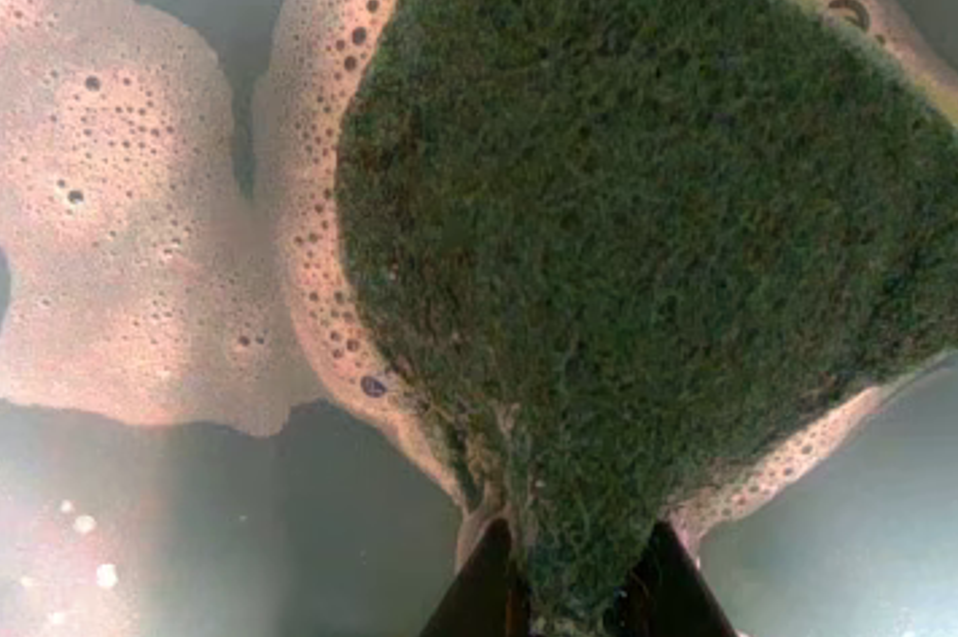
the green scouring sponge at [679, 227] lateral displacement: right 0.010 m
